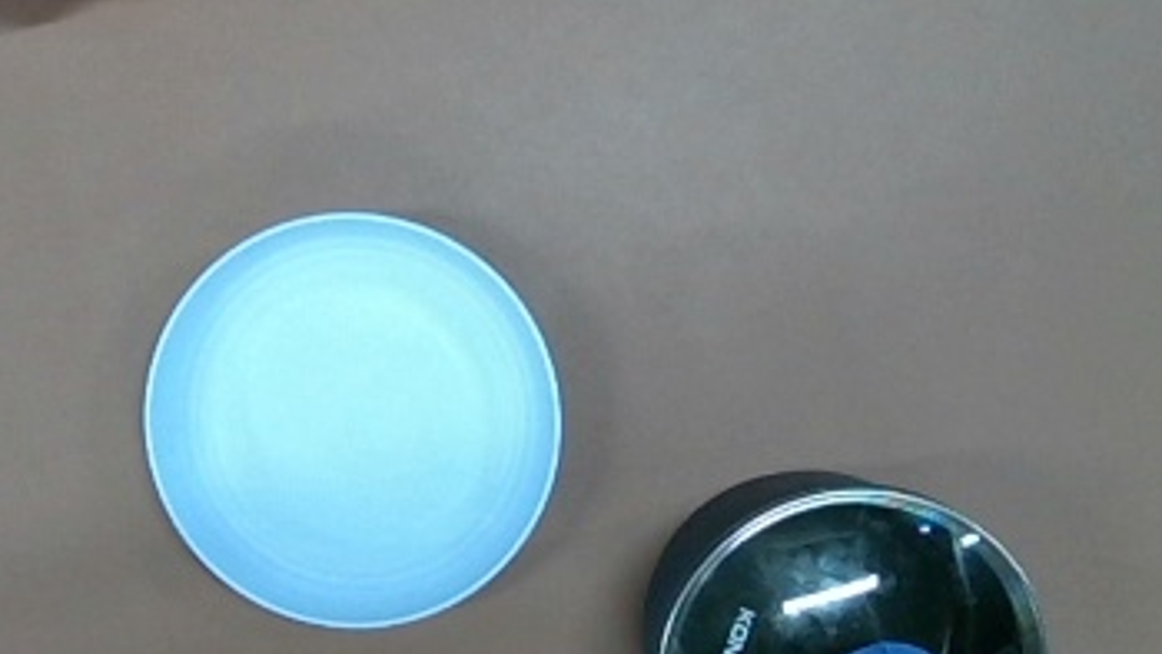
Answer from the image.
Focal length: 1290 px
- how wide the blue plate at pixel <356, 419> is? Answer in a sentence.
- The real-world width of the blue plate at pixel <356, 419> is close to 20.3 centimeters.
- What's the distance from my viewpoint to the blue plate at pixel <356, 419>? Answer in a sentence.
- From the viewpoint of this photo, the blue plate at pixel <356, 419> is 64.5 centimeters away.
